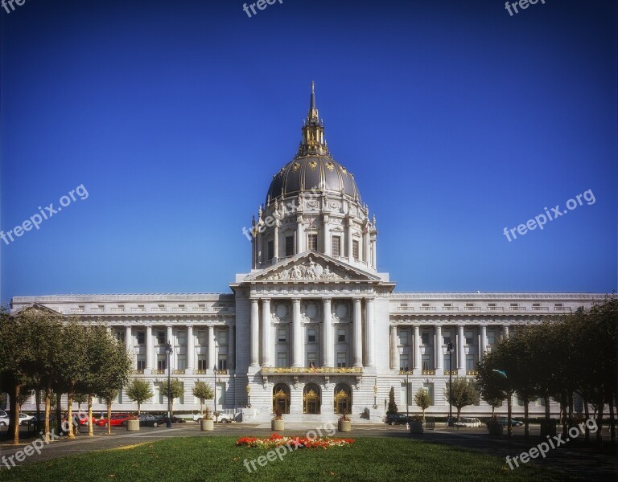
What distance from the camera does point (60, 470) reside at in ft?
108

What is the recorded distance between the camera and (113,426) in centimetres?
7794

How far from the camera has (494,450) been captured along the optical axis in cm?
4397

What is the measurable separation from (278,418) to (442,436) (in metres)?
19.1

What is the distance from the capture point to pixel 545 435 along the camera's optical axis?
52.8 meters

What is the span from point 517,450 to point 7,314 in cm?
3560

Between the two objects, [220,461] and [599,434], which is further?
[599,434]

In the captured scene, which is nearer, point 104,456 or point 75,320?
point 104,456

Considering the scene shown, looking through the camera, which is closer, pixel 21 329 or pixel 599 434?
pixel 599 434

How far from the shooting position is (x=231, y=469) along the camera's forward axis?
1300 inches

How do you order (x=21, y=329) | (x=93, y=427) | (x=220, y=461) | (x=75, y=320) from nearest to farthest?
1. (x=220, y=461)
2. (x=21, y=329)
3. (x=75, y=320)
4. (x=93, y=427)

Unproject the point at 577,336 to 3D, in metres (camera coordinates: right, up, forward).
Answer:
(18.15, -6.45, 51.09)

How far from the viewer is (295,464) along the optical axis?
34.3 metres

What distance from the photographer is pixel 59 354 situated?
52.9 metres

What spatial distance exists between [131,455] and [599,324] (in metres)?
29.8

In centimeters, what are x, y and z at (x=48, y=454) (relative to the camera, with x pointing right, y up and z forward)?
(-1420, -1165, 4122)

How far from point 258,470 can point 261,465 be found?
155 cm

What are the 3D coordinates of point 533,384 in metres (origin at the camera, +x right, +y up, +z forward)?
(18.17, -11.60, 61.03)

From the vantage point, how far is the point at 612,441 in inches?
1731

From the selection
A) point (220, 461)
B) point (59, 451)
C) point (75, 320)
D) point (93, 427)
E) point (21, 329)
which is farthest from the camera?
point (93, 427)

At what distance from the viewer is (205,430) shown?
2512 inches

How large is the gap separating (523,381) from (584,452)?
67.3ft

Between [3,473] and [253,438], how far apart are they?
15496 mm
